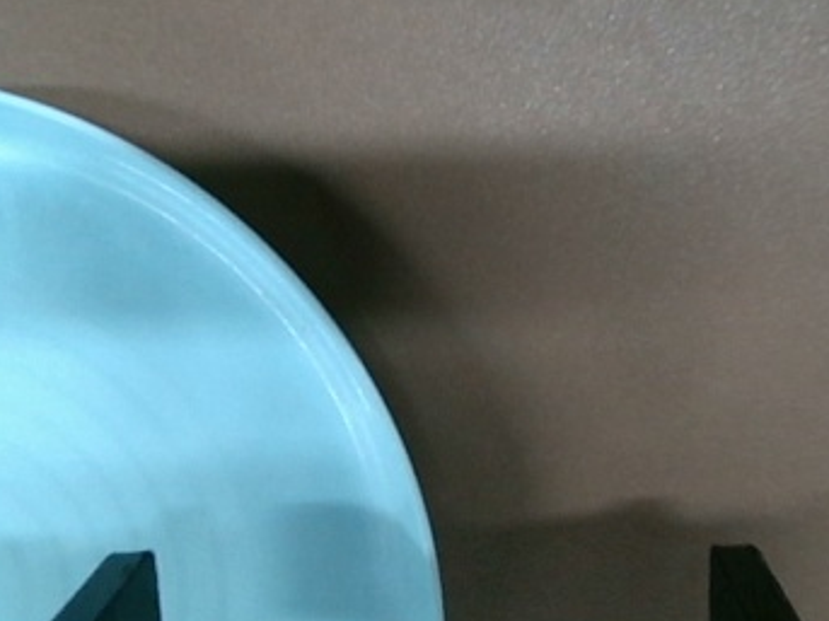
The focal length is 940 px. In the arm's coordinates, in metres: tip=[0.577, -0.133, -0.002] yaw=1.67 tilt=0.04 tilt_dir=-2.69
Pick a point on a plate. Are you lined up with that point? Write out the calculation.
Plate: at (15, 361)
Where the gripper would land: (435, 566)
Offset right in the image: about -0.074 m
Offset up in the image: about 0.036 m
Image right, in the arm's axes = (cos(yaw), sin(yaw)) = (cos(1.67), sin(1.67)) = (-0.099, 0.995)
Image up, in the arm's axes = (-sin(yaw), cos(yaw)) = (-0.995, -0.099)
Move = offset right * image right + offset up * image up = -0.074 * (-0.099, 0.995) + 0.036 * (-0.995, -0.099) = (-0.028, -0.077) m
Goal = tip + move = (0.577, -0.133) + (-0.028, -0.077) = (0.549, -0.210) m
Length of the move = sqrt((-0.028)^2 + (-0.077)^2) = 0.082 m
Lined up (within 0.02 m)? 0.082 >= 0.02, so no
